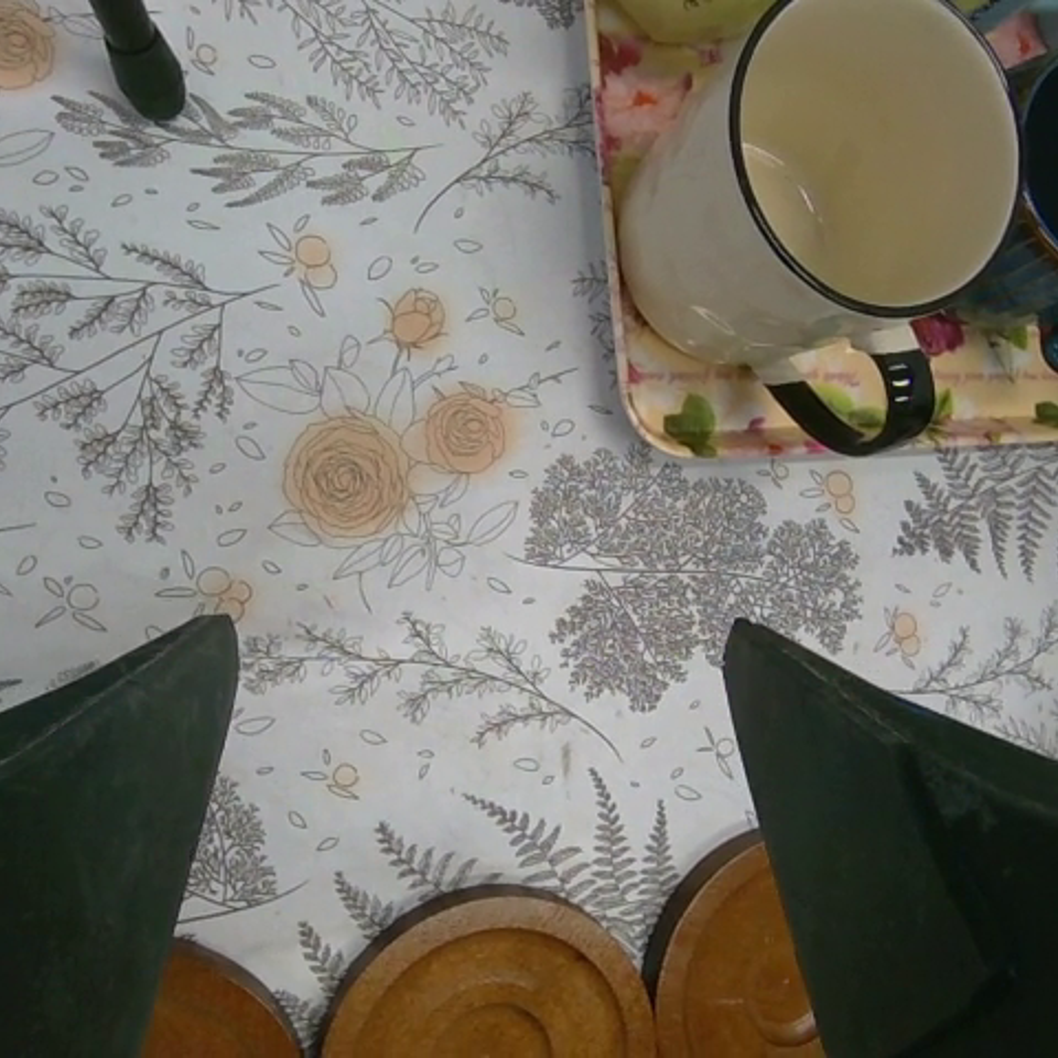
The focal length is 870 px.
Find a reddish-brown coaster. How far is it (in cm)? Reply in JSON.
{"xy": [494, 970], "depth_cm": 27.0}
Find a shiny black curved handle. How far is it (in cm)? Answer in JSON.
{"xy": [911, 395], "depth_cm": 23.2}
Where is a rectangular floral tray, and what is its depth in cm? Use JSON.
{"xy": [999, 395], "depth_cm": 33.4}
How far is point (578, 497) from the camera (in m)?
0.29
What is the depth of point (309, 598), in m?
0.27
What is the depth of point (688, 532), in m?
0.30
